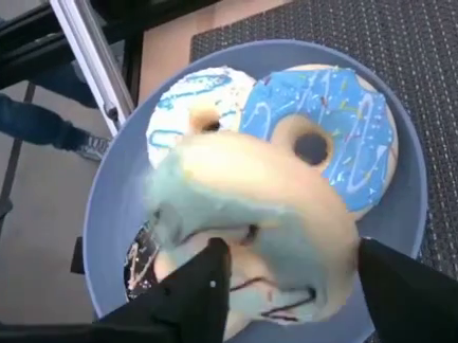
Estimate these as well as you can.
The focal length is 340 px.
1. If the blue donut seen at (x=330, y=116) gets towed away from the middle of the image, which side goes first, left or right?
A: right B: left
A: right
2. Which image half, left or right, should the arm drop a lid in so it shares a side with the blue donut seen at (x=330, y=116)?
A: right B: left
A: right
